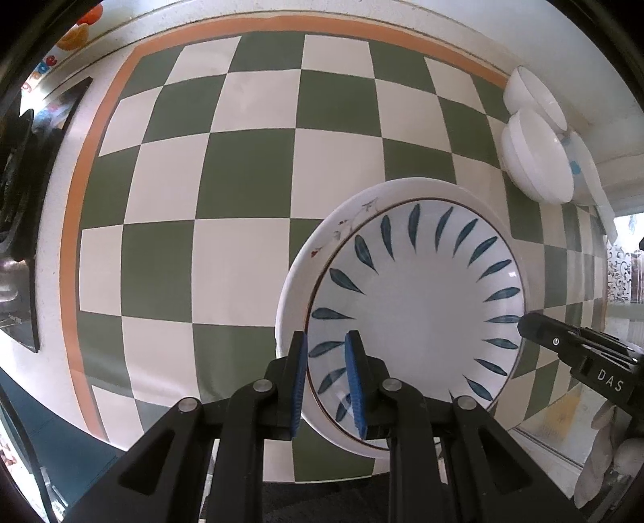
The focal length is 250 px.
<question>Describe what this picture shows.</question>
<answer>A two-fingered gripper reaches over a green and cream checkered table, where a leaf-patterned plate rests on a larger white plate and white bowls sit near the far right edge.</answer>
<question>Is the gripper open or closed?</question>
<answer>open</answer>
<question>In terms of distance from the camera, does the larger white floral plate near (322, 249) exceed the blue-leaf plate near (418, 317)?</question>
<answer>no</answer>
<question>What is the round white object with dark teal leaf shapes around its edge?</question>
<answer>a plate</answer>
